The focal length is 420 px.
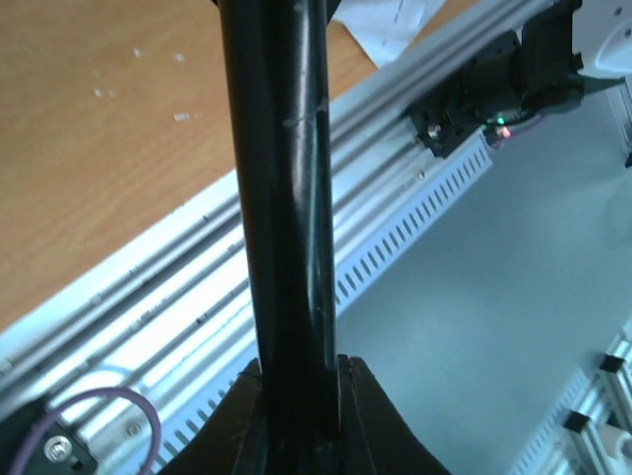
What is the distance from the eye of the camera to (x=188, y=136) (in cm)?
32.9

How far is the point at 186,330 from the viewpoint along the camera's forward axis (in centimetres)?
33.3

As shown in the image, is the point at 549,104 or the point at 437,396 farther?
the point at 437,396

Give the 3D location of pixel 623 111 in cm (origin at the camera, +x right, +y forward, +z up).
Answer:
(48.0, 65.7, 19.6)

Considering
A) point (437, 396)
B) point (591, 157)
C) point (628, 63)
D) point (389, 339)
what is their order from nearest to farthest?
1. point (628, 63)
2. point (389, 339)
3. point (437, 396)
4. point (591, 157)

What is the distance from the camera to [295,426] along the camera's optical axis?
0.077m

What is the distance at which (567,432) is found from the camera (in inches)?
23.96

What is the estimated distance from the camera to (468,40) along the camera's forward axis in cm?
48.6

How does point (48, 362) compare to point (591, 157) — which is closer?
point (48, 362)

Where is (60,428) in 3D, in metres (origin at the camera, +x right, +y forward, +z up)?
(-0.178, 0.286, -0.133)

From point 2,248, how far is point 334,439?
287 mm

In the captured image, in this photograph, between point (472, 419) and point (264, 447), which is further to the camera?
point (472, 419)

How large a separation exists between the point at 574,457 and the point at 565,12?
23.73 inches

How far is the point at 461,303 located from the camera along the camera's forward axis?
1.610ft

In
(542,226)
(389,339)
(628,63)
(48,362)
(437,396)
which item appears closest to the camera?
(48,362)

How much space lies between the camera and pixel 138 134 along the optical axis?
310mm

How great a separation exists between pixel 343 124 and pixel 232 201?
13.7 cm

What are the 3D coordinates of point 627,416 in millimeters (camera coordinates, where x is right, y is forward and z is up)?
(487, 671, -280)

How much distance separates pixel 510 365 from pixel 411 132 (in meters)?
0.325

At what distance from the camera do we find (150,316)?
32.0cm

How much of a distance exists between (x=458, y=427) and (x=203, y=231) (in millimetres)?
378

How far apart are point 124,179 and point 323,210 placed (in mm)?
282

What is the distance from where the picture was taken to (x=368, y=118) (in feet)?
1.375
